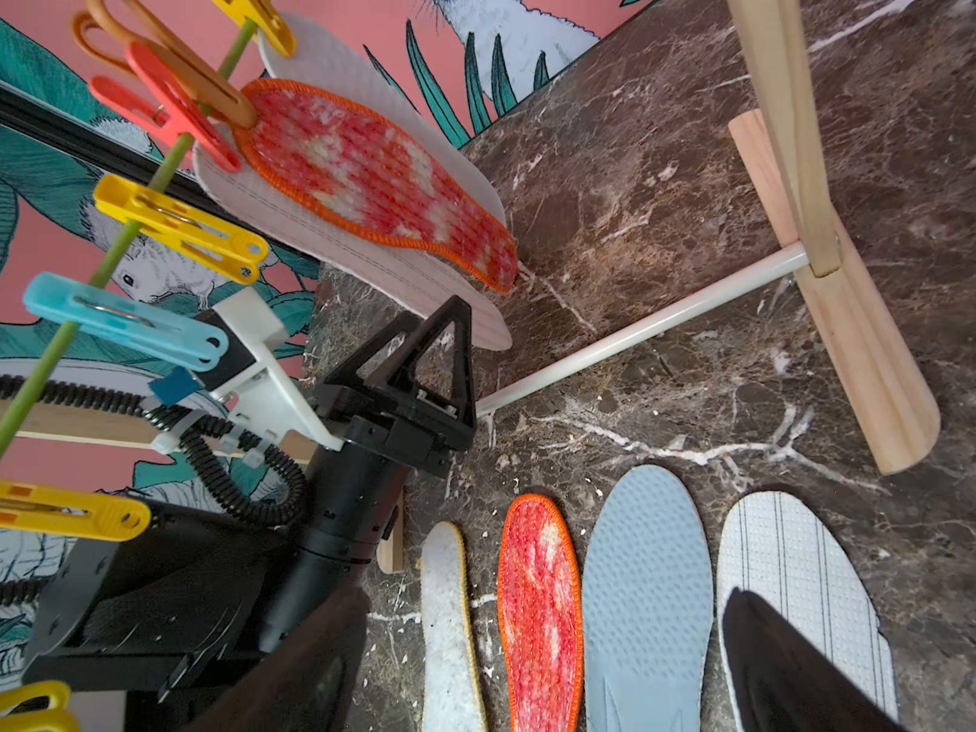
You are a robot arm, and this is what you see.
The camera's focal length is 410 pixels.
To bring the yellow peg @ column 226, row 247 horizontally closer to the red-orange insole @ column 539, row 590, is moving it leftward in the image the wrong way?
Yes.
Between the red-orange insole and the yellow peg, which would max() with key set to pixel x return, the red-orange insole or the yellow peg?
The red-orange insole.
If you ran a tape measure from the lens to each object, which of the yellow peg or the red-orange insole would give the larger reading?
The red-orange insole.
